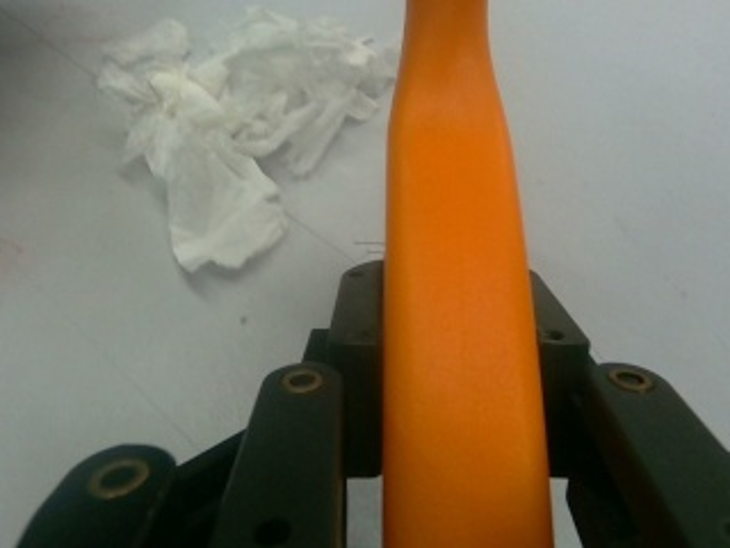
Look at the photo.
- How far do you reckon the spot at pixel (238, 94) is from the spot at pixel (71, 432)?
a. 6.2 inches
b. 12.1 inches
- a.
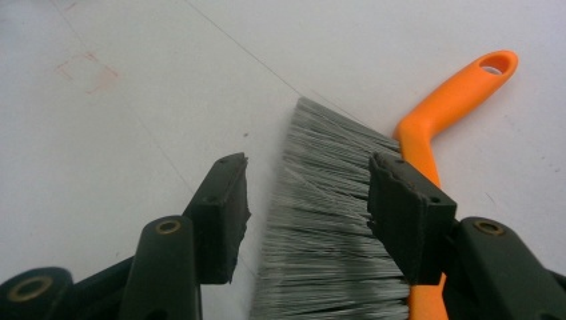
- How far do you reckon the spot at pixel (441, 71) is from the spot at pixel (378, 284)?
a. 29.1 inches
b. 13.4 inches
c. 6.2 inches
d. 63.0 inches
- c.
